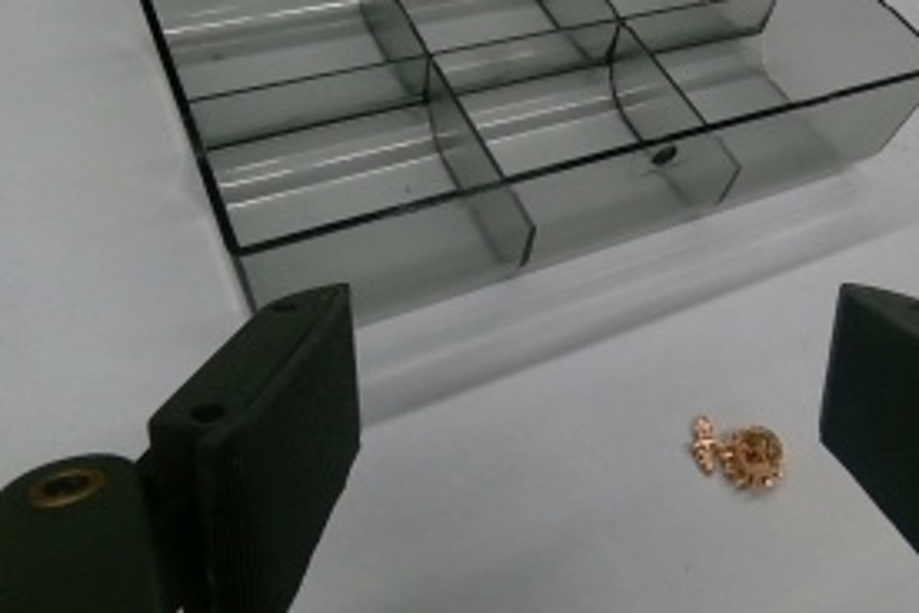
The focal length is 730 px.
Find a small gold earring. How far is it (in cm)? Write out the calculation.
Location: (740, 454)
Edge pixels: (689, 447), (781, 463)
Span in pixels = √((781 - 689)² + (463 - 447)²) = 93 px
Real span ≈ 2.1 cm
Distance = focal length × real span / span in pixels = 730 × 2.1 / 93 = 16.5 cm
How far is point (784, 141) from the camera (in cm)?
17.8
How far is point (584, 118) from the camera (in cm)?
21.6
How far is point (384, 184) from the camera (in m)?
0.192
